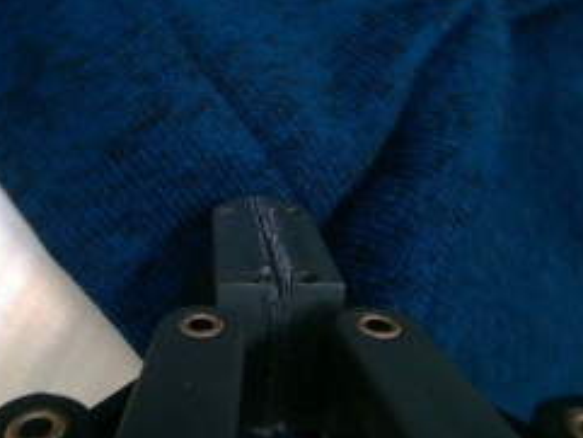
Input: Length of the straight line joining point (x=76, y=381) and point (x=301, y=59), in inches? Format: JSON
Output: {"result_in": 3.5}
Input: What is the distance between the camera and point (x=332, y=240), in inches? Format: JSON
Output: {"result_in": 4.3}
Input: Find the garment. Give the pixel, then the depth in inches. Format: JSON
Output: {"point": [482, 160], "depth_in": 4.9}
